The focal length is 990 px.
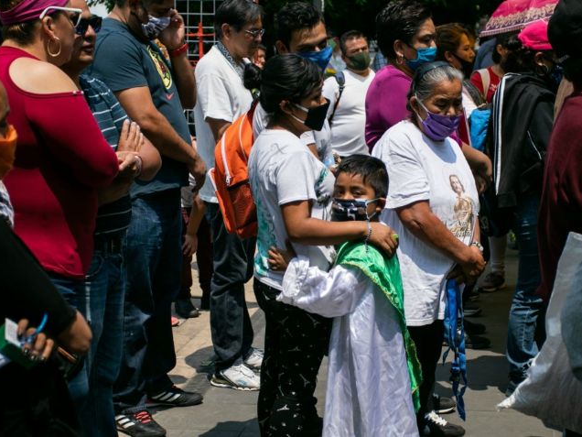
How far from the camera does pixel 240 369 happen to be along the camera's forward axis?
231 inches

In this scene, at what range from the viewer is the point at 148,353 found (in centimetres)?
540

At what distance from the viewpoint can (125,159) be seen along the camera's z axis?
3.69 meters

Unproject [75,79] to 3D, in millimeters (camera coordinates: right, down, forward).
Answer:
(-835, -539, 3867)

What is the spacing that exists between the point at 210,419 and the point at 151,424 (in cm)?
40

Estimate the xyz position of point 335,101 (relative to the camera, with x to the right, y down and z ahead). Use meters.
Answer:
(0.29, -0.75, 6.36)

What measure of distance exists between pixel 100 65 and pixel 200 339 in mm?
2704

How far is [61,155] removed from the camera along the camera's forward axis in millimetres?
3345

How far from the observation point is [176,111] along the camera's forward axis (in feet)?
16.6

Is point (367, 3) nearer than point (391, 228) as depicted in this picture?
No

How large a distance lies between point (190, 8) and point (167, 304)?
5357 millimetres

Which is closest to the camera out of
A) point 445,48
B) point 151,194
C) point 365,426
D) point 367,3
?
point 365,426

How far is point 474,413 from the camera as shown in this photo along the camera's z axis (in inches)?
213

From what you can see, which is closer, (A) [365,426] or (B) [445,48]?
(A) [365,426]

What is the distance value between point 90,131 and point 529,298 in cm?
309

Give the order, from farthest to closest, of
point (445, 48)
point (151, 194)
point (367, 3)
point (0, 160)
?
1. point (367, 3)
2. point (445, 48)
3. point (151, 194)
4. point (0, 160)

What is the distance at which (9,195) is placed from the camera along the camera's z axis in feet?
10.9

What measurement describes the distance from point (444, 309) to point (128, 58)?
74.8 inches

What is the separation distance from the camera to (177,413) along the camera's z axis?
212 inches

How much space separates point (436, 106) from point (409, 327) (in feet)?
3.33

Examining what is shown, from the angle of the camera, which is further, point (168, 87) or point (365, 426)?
point (168, 87)

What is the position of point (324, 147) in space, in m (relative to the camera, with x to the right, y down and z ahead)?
(0.17, -0.37, 5.14)

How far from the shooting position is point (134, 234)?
4.84m
